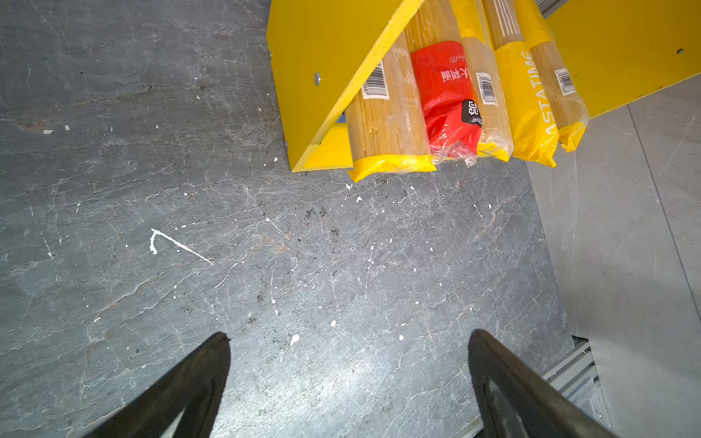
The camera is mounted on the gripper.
If the gripper were to line up with the red bag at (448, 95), would it shift left or right? Return JSON.

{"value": "right"}

How far should the end effector advance along its axis to be level with the red bag (mm)? Return JSON.

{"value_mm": 191}

